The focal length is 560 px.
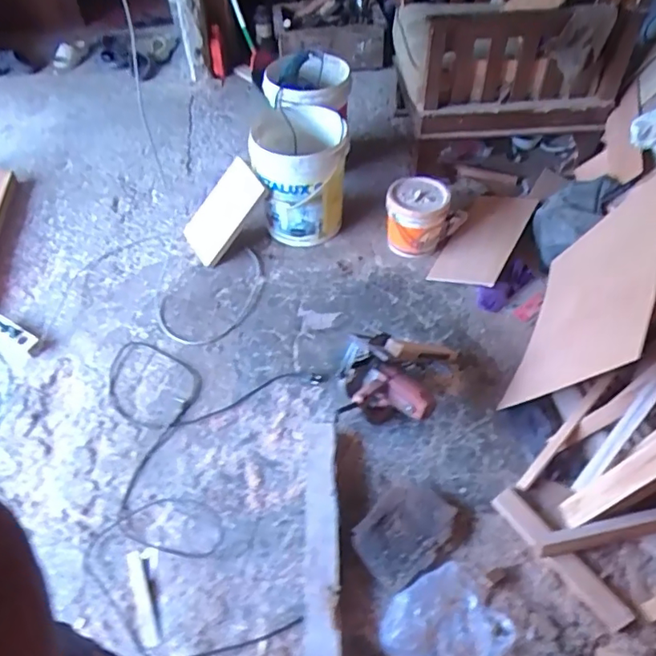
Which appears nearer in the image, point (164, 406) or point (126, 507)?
point (126, 507)

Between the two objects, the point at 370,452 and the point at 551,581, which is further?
the point at 370,452

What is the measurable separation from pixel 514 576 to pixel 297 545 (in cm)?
47.7

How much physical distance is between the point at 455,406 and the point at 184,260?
98.3 cm

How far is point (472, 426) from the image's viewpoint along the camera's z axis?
4.756ft

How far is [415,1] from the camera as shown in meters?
2.120

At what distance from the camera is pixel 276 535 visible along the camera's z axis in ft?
4.143

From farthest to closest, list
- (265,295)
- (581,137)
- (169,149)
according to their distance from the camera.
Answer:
(169,149)
(581,137)
(265,295)

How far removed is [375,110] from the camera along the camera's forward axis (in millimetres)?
2262

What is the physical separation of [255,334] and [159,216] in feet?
2.083

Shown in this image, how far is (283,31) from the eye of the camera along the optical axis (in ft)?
7.553

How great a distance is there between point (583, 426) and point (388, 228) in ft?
2.804

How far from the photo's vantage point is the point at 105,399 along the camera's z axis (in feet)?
4.942

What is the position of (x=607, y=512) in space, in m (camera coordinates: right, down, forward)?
(0.603, 0.397, 1.197)

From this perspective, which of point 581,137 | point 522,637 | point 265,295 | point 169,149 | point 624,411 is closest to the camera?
point 522,637

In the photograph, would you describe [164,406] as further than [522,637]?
Yes

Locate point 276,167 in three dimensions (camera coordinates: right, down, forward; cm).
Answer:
(-15.2, -47.3, 163.5)

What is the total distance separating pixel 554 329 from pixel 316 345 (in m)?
0.661

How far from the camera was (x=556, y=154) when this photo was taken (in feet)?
7.069

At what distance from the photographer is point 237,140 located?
7.339ft

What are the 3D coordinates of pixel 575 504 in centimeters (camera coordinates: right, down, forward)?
(56.2, 40.2, 126.2)

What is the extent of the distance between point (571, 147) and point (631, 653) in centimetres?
168.2

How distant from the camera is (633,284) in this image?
1421 mm
